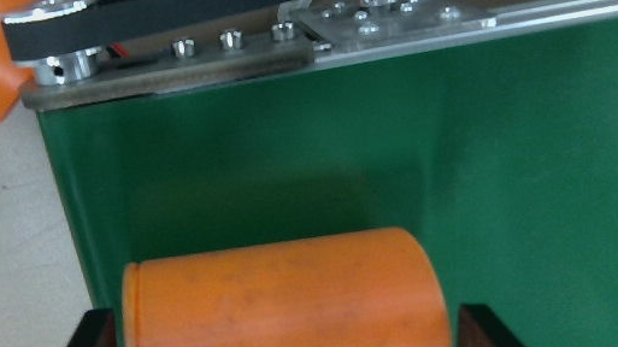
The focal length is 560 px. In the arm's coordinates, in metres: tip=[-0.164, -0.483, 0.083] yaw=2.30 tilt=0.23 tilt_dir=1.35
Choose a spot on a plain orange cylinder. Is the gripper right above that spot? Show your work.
Plain orange cylinder: at (329, 321)
Going straight down, the gripper lands at: (281, 319)
Offset right in the image ≈ 0.009 m
Offset up in the image ≈ 0.009 m
Image right, in the arm's axes = (cos(yaw), sin(yaw)) = (cos(2.30), sin(2.30)) = (-0.666, 0.746)
Image up, in the arm's axes = (-sin(yaw), cos(yaw)) = (-0.746, -0.666)
Move = offset right × image right + offset up × image up = 0.009 × (-0.666, 0.746) + 0.009 × (-0.746, -0.666) = (-0.013, 0.001) m
New position = tip + move = (-0.164, -0.483) + (-0.013, 0.001) = (-0.177, -0.482) m
Length of the move = √((-0.013)² + 0.001²) = 0.013 m
Lined up (within 0.02 m)? 0.013 < 0.02, so yes
